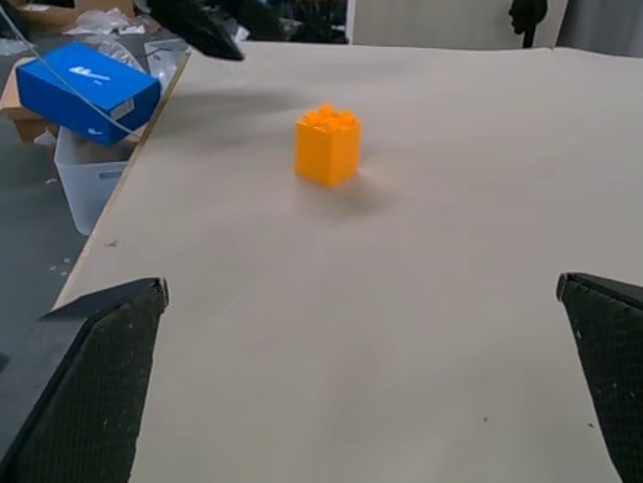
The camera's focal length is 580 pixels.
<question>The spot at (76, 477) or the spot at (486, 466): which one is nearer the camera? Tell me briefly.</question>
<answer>Pretty sure it's the spot at (76, 477).</answer>
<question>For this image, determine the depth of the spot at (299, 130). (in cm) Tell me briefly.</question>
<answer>Depth: 36.4cm.</answer>
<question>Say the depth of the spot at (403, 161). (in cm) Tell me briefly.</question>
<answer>It's roughly 40.3cm from the lens.</answer>
